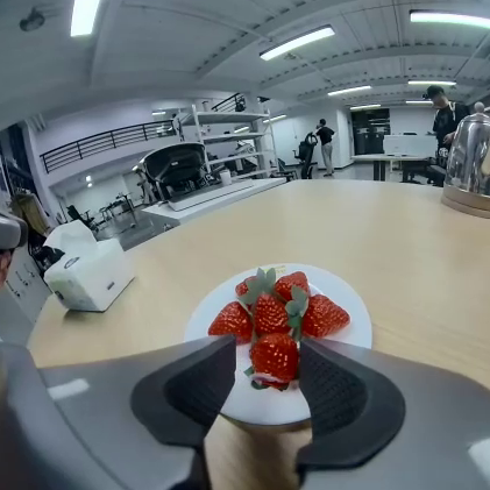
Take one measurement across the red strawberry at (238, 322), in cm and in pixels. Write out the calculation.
Actual span ≈ 2.7 cm
Opposite edges: (217, 316), (252, 327)
Span in the image = sqrt((252 - 217)^2 + (327 - 316)^2) = 37 px
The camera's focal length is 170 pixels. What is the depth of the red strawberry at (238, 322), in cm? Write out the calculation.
Distance = focal length * actual span / span in the image = 170 * 2.7 / 37 = 12.4 cm
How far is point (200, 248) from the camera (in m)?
0.316
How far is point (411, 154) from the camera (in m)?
1.543
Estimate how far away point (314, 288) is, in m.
0.157
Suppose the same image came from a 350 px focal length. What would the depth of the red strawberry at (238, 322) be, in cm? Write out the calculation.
Distance = focal length * actual span / span in the image = 350 * 2.7 / 37 = 25.5 cm
